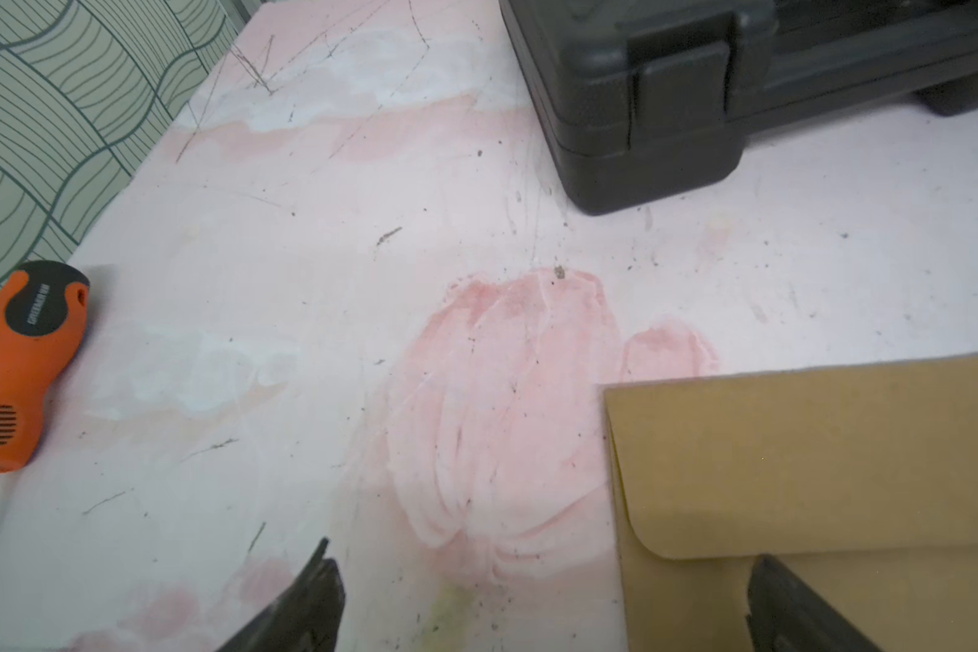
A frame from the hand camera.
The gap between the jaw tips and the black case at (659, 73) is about 14.1 cm.
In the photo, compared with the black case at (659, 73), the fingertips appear lower.
